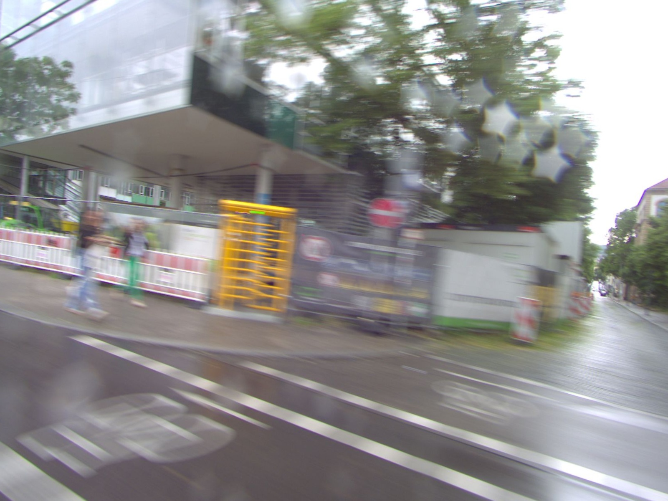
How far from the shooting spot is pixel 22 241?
11.0 m

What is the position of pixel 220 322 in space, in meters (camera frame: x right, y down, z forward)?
(-2.13, 1.30, 7.60)

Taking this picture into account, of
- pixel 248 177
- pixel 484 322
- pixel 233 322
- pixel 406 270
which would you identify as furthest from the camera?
pixel 248 177

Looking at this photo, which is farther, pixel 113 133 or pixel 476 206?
pixel 476 206

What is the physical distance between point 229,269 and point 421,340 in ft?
14.2

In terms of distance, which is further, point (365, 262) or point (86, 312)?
point (365, 262)

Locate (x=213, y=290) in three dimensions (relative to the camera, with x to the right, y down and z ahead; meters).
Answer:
(-2.71, 0.86, 9.15)

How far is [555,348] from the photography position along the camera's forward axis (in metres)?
10.8

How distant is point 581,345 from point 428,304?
574 cm

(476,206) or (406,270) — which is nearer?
(406,270)

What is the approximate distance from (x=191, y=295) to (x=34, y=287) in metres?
3.49

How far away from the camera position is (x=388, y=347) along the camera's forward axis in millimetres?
9500

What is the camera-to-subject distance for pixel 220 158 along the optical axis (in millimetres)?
15954

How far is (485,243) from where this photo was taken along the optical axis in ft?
42.9

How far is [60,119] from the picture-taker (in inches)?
564

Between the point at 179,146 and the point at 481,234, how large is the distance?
10.7 m

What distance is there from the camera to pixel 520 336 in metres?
10.6

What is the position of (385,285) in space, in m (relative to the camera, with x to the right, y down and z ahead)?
(1.21, 0.81, 9.78)

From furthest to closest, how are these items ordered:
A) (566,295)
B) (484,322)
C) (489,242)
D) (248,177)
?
(248,177) > (566,295) > (489,242) > (484,322)

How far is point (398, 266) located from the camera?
9.46 meters

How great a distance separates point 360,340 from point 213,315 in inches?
121

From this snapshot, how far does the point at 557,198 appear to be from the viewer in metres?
18.3

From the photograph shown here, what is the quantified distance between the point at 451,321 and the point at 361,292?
234cm
